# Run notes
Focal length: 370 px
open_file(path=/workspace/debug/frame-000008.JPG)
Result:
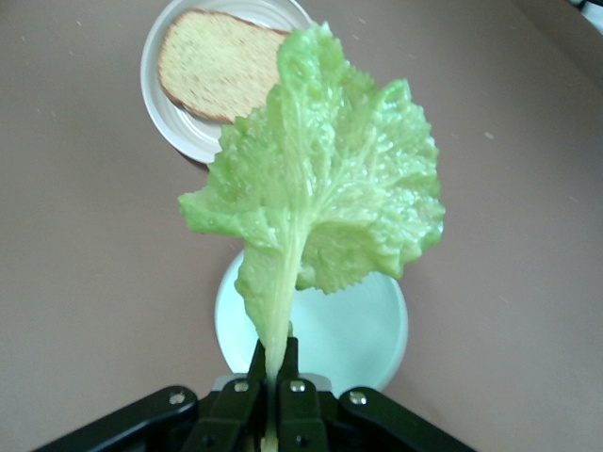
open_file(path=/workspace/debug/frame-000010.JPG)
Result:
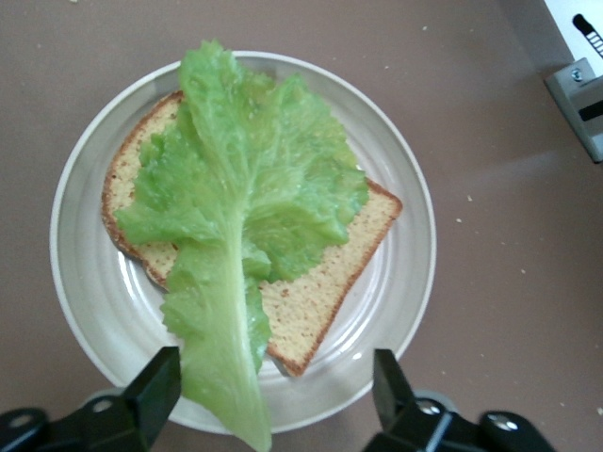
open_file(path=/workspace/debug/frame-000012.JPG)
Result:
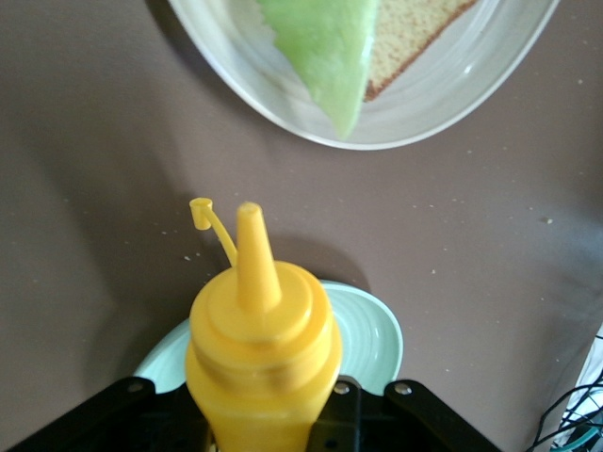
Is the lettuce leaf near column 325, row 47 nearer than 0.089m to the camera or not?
No.
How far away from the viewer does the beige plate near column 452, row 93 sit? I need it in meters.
Somewhere near 0.194m.
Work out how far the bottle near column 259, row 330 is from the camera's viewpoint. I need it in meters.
Depth: 0.090m.
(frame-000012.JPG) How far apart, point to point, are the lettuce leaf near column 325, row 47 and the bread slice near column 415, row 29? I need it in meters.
0.074m
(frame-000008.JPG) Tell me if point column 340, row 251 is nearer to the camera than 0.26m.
Yes.
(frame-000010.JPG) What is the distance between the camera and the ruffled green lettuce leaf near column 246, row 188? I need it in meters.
Maybe 0.166m.
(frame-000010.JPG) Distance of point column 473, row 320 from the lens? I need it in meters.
Point column 473, row 320 sits about 0.250m away.
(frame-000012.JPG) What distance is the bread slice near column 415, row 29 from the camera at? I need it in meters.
Roughly 0.166m from the viewpoint.
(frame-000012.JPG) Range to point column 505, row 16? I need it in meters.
That's 0.188m.
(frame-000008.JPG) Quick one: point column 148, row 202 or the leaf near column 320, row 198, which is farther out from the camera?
It would be point column 148, row 202.
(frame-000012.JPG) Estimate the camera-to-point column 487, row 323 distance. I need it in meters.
About 0.364m from the camera.
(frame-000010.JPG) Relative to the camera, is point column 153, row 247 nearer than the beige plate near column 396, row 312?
Yes.
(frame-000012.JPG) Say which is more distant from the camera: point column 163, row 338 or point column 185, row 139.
It would be point column 163, row 338.
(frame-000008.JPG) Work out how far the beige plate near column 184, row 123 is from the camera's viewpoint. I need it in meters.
That's 0.402m.
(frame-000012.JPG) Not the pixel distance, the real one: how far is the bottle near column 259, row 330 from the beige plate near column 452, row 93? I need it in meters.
Around 0.169m.
